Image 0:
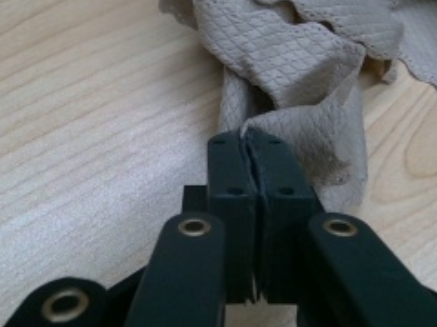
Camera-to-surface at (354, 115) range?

About 100 mm.

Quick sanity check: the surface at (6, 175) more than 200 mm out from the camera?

Nope

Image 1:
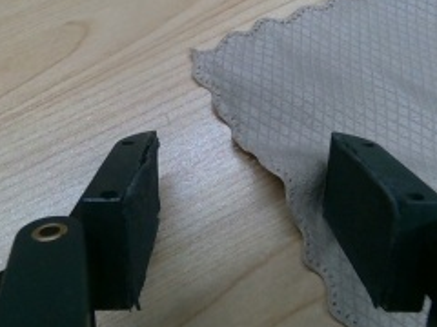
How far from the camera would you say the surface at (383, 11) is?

I'd say 138 mm.

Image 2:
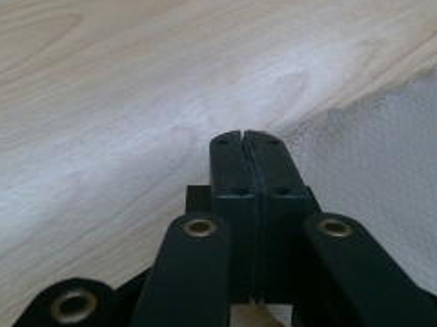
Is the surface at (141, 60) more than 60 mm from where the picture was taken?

Yep

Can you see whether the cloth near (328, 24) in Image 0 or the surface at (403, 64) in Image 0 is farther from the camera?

The farther one is the surface at (403, 64) in Image 0.

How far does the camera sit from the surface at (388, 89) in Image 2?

That's 157 mm.

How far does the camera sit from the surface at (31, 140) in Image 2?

Maybe 135 mm.

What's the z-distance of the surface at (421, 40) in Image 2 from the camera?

166 mm or so.

